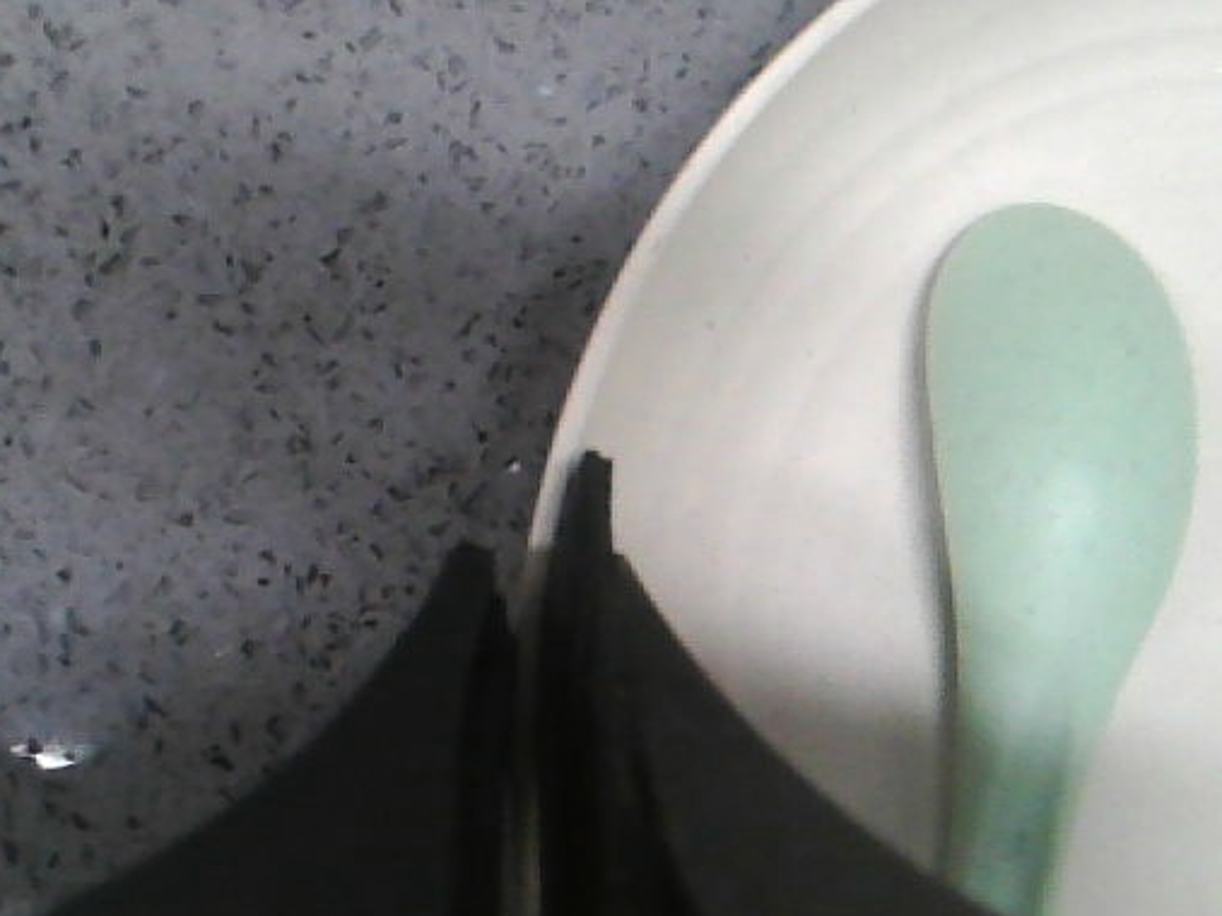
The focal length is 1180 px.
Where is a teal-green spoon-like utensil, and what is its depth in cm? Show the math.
Pixel: (1059, 360)
Opposite edges: (1053, 207), (1076, 794)
Apparent size = √((1076 − 1053)² + (794 − 207)²) = 587 px
Physical size ≈ 7.8 cm
Distance from the camera = focal length × physical size / apparent size = 1180 × 7.8 / 587 = 15.7 cm
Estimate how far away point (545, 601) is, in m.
0.126
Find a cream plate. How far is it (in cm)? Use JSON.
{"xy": [1095, 49], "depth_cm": 16.0}
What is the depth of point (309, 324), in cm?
15.6
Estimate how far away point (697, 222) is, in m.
0.145
